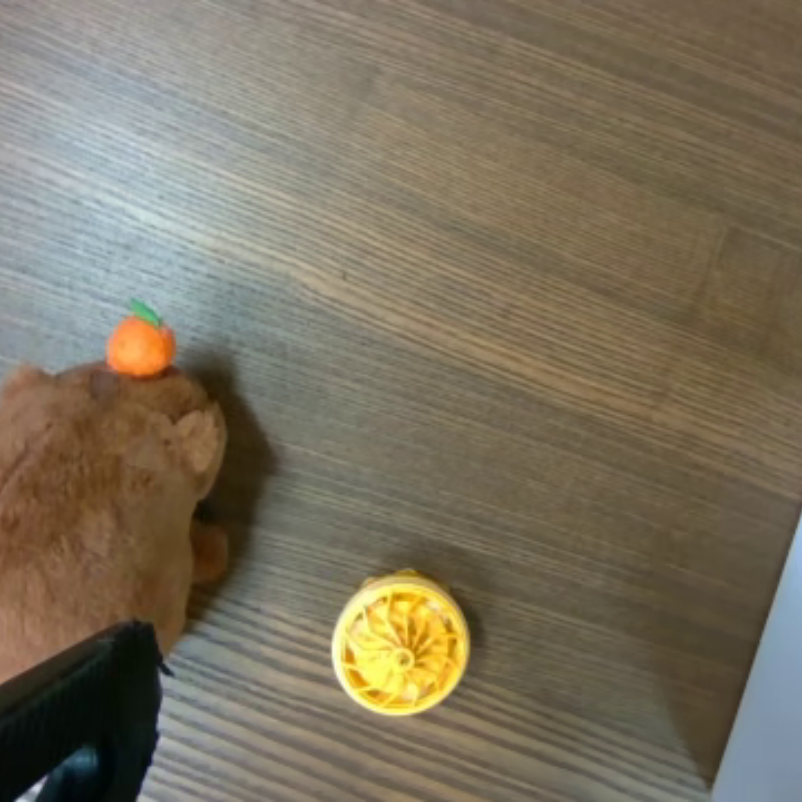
Locate the brown plush first; is the yellow disc-shaped toy on its left or right side in the image?
right
Does moving the gripper forward 20 cm result in the fingertips stopping short of the yellow disc-shaped toy?
nope
